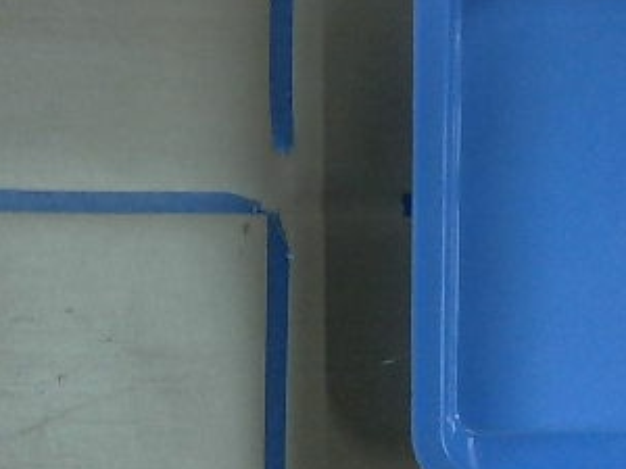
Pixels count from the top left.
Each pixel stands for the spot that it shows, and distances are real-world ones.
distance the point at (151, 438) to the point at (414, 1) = 0.23 metres
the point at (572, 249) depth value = 0.45 metres
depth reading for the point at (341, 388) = 0.46 metres
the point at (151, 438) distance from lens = 0.46 metres
